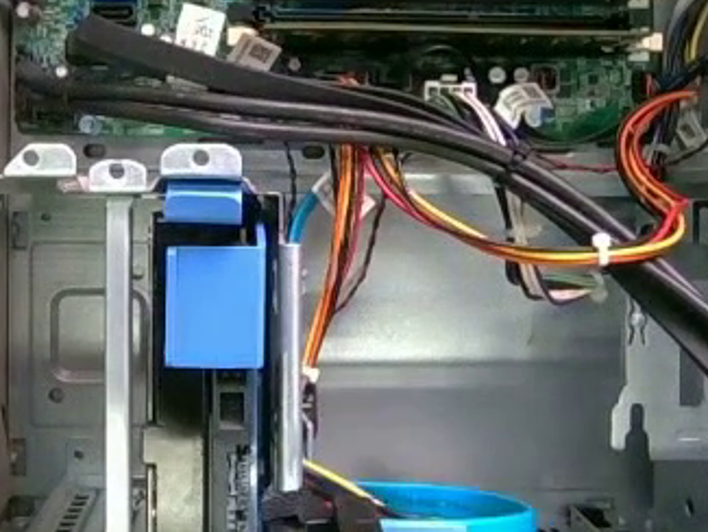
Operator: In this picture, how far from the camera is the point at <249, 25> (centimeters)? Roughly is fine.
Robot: 30cm
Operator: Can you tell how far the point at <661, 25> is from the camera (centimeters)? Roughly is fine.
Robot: 34cm
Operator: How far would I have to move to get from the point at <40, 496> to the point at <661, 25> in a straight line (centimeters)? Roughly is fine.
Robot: 30cm
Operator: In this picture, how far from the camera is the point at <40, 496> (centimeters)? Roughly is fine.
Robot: 33cm
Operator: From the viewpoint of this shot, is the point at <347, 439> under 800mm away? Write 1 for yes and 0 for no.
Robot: 1
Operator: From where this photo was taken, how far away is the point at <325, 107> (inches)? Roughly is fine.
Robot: 10in
